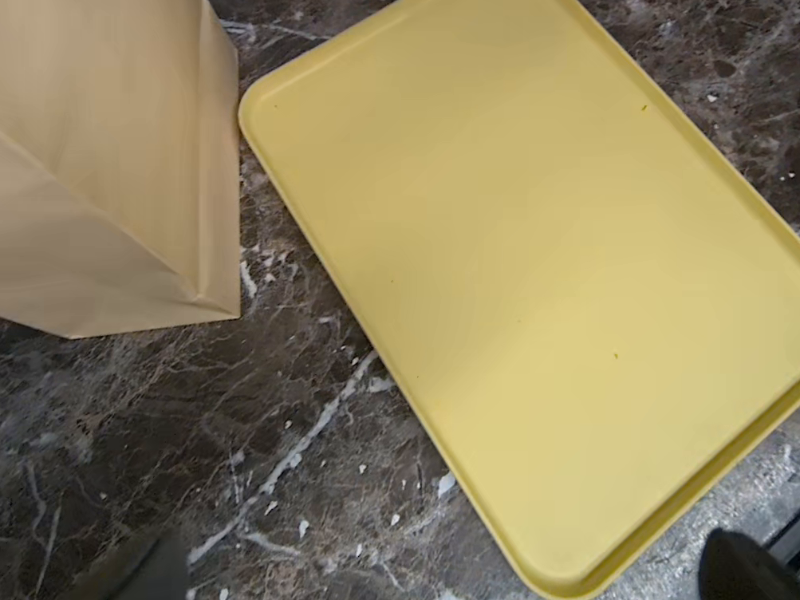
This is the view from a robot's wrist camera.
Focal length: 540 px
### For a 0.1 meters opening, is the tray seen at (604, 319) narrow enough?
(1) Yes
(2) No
2

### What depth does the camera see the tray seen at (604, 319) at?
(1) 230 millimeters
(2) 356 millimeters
2

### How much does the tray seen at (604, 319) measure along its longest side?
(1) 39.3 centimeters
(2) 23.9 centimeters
1

